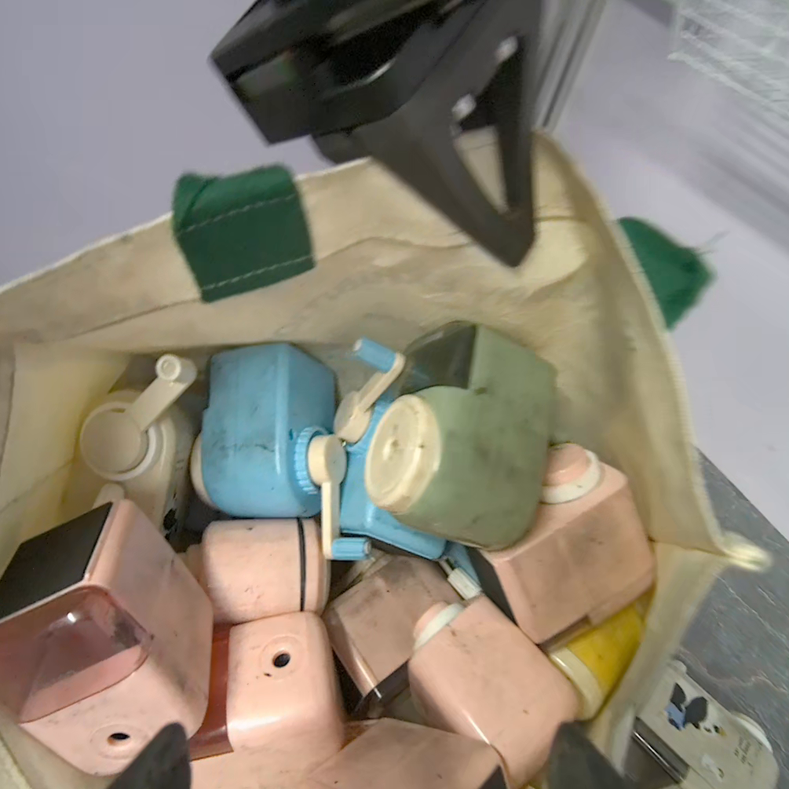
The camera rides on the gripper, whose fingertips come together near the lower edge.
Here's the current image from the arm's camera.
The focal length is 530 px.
Is the tool tip left of the pink pencil sharpener @ column 273, row 728? Answer in JSON.
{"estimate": false}
how far ahead of the gripper tips is the pale green sharpener @ column 456, row 462 along its axis
[cm] Answer in JSON.
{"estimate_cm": 13.7}
gripper pushed 4.1cm where it points... still short of the pink pencil sharpener @ column 273, row 728? Answer in JSON.
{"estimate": true}
